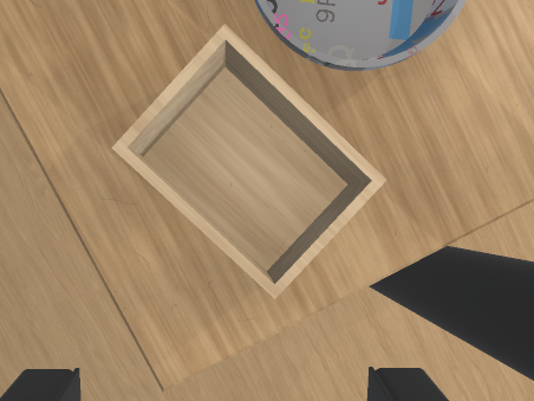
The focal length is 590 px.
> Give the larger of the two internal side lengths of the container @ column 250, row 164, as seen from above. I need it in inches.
3.6
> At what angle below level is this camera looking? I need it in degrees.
86
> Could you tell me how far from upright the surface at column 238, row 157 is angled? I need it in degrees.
90
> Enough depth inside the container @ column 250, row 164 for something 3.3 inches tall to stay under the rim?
No.
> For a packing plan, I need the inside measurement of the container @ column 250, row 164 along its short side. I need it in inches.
2.6
